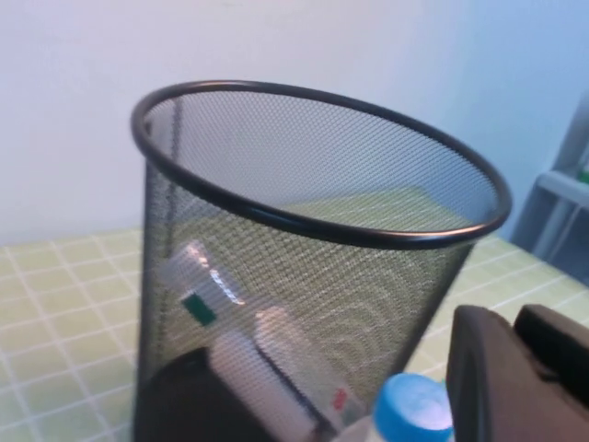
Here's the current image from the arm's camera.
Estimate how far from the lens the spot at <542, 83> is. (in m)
It's 1.13m away.
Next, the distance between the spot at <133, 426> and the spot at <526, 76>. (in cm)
98cm
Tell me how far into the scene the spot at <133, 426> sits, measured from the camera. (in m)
Close to 0.44m.
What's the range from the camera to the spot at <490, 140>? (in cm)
The spot at <490, 140> sits about 113cm away.
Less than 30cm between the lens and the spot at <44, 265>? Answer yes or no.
no
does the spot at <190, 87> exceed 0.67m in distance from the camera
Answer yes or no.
no
